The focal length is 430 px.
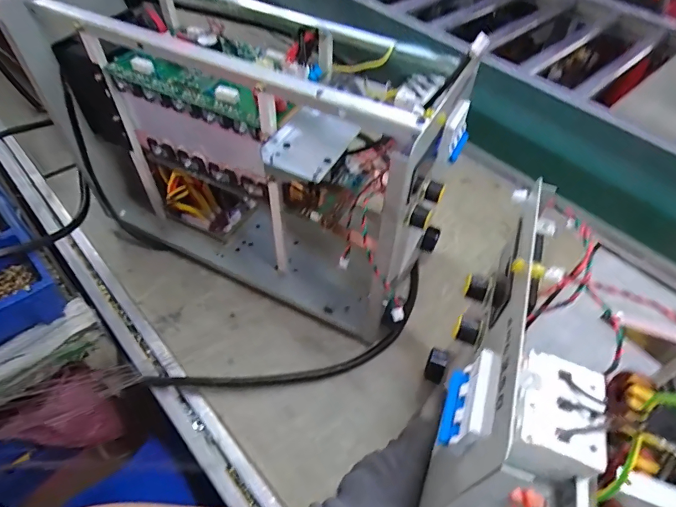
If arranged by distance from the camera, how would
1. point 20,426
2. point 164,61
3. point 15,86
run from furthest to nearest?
point 15,86 > point 20,426 > point 164,61

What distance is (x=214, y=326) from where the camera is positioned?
1.839 ft

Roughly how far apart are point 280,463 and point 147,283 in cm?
30.2

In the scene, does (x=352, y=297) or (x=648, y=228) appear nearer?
(x=352, y=297)

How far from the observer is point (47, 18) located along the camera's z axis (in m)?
0.488

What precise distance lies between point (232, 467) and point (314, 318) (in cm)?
19.3

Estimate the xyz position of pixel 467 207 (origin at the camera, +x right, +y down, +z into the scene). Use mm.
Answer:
(216, -76, 705)

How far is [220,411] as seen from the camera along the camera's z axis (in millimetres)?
494

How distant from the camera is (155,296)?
0.585 meters

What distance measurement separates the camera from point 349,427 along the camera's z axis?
1.638ft

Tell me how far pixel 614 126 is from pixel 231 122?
0.833 m

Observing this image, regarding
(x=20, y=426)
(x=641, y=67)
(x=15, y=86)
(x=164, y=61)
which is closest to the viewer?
(x=164, y=61)

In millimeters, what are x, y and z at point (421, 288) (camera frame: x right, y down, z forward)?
(120, 51, 610)

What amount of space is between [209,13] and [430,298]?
48.0 cm

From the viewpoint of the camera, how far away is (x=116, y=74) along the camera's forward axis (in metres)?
0.467

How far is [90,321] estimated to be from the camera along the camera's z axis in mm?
531

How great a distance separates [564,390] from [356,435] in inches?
12.07

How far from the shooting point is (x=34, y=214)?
683 millimetres

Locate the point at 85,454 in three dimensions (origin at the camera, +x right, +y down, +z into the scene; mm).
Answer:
(-404, 321, 700)

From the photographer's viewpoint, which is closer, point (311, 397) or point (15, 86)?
point (311, 397)

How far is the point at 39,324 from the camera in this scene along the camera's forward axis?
0.528 meters

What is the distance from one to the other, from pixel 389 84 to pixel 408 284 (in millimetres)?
279
